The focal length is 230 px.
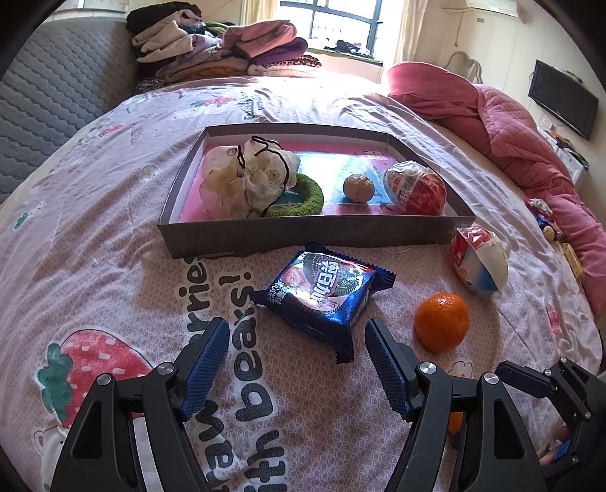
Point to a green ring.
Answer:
(303, 197)

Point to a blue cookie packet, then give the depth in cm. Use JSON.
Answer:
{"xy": [325, 294], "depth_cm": 12.5}

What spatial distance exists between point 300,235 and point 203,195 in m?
0.09

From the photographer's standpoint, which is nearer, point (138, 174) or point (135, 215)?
point (135, 215)

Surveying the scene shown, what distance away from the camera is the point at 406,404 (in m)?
0.06

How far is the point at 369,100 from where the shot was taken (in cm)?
59.7

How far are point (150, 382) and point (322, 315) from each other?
8.5cm

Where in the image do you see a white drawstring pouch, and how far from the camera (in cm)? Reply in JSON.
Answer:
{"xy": [246, 180], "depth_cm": 16.0}

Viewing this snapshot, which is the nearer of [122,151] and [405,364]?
[405,364]

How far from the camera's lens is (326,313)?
0.12 metres

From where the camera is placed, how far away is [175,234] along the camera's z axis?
152 mm

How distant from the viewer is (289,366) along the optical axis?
0.397 feet

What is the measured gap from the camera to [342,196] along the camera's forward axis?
9.31 inches

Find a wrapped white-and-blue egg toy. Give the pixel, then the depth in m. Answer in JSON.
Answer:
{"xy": [479, 263], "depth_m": 0.146}

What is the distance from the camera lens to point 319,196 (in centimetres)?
19.8

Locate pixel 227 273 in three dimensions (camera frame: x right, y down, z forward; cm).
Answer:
(-5.2, 1.0, 16.3)

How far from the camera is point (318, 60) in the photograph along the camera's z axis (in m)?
0.93

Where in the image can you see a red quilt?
(511, 125)

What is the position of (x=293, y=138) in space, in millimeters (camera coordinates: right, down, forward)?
(-9, -184, 320)

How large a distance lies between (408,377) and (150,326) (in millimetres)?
146

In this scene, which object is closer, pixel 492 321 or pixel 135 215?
pixel 492 321

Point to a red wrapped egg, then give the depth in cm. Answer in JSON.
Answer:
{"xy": [415, 187], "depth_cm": 19.8}

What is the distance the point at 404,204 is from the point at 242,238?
0.517 feet
